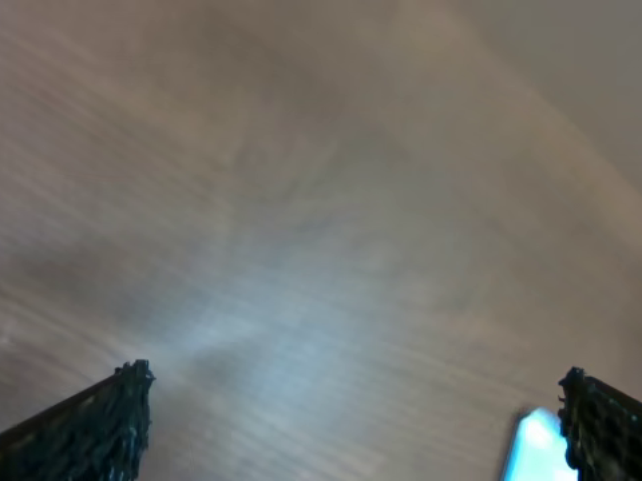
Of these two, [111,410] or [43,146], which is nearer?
[111,410]

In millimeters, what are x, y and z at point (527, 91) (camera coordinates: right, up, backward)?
(195, 141, -392)

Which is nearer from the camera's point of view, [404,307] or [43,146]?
[43,146]

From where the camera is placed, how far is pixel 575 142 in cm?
40.3

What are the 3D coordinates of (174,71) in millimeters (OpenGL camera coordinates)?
(-87, 101, -268)

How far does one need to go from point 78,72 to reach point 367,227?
187mm

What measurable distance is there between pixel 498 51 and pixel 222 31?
0.830ft

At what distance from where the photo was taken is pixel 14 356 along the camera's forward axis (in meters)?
0.209

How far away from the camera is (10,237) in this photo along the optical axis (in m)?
0.219

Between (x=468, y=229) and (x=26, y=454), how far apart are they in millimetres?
305

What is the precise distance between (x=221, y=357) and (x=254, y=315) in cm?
2.8

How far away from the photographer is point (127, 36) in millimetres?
262

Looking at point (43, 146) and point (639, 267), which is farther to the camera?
point (639, 267)

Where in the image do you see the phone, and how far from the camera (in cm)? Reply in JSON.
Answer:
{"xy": [538, 446], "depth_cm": 29.1}

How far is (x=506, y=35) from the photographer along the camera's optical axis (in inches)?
15.59

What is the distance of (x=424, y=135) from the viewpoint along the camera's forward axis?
0.331 m

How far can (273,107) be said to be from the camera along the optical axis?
286 millimetres

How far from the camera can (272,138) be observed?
0.921 ft
